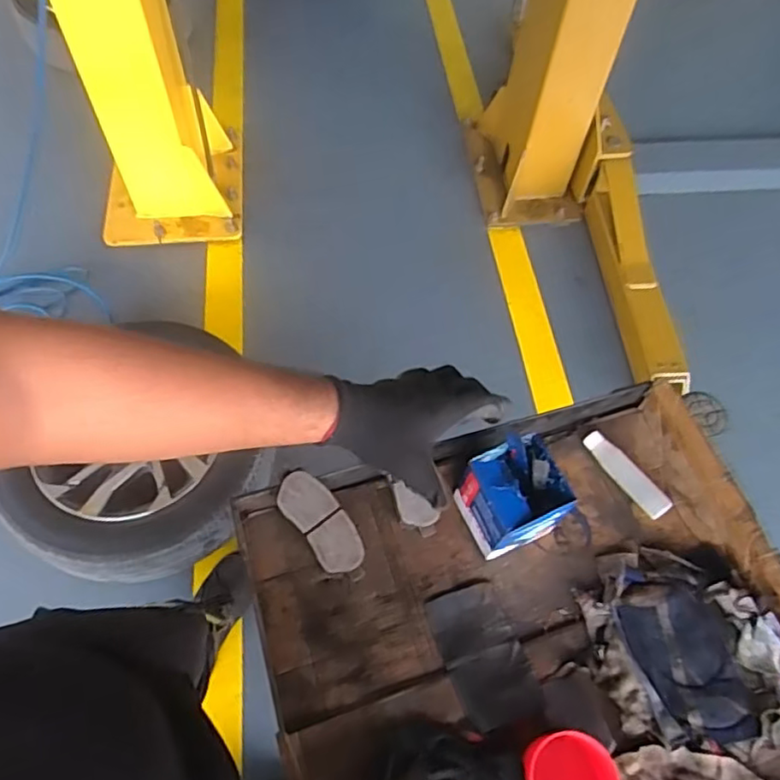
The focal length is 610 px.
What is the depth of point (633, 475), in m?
0.633
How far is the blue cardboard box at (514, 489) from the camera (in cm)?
57.7
